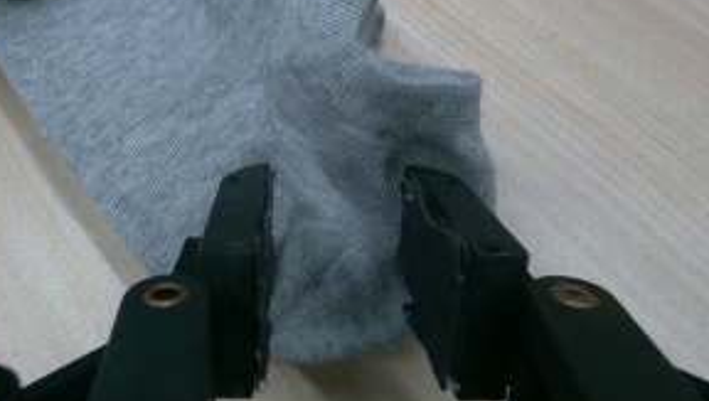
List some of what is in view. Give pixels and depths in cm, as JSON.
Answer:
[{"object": "sock", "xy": [166, 67], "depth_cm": 11.3}]

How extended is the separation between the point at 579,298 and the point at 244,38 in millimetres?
78

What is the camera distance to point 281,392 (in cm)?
10.7

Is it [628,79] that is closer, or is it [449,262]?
[449,262]

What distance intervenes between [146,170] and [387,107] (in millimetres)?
48

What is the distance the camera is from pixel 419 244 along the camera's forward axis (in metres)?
0.085

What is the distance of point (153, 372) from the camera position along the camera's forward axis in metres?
0.052

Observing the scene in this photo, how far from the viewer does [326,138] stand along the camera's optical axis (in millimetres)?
96

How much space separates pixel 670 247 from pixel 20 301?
5.57 inches

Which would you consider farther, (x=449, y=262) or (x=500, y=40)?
(x=500, y=40)

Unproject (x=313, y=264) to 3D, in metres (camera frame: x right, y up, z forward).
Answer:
(-0.007, -0.011, 0.092)

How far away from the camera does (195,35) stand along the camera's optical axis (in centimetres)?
11.7

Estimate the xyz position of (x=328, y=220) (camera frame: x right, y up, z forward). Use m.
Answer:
(-0.005, -0.003, 0.094)

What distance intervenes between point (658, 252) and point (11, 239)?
0.144m

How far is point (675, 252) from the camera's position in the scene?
121mm

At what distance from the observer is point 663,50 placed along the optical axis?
14.0 centimetres

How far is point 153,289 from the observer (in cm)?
6.4

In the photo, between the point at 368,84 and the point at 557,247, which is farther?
the point at 557,247
